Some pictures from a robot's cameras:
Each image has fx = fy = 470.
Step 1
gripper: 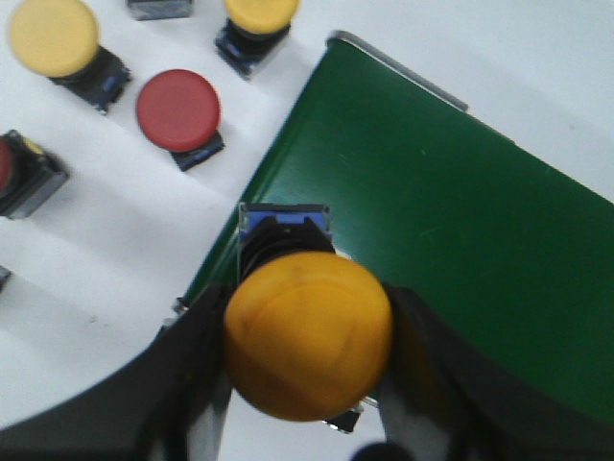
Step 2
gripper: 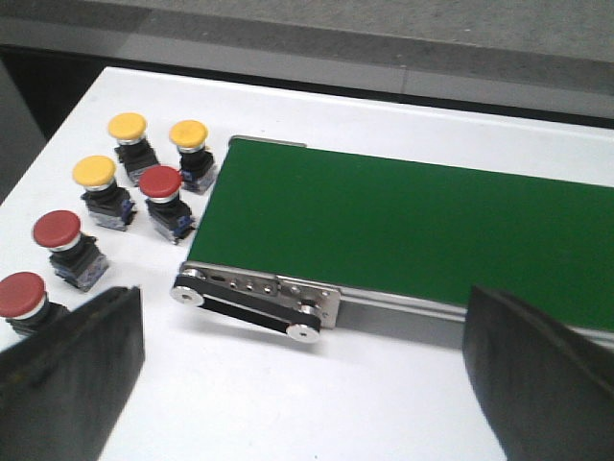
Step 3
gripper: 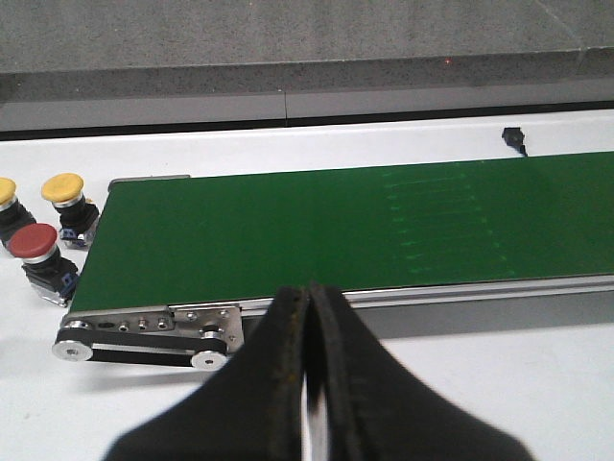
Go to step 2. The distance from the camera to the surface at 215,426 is 36.8 cm.
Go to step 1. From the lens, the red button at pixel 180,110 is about 21.8 cm away.
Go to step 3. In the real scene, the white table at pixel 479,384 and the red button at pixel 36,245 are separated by 38.2 cm, point to point.
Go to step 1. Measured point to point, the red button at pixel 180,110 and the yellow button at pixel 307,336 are 15.1 cm apart.
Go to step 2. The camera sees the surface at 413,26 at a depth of 56.5 cm.
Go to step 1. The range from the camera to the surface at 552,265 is 25.5 cm.
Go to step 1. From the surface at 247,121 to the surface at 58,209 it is 12.3 cm.
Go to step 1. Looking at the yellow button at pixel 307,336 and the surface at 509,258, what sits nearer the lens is the yellow button at pixel 307,336.
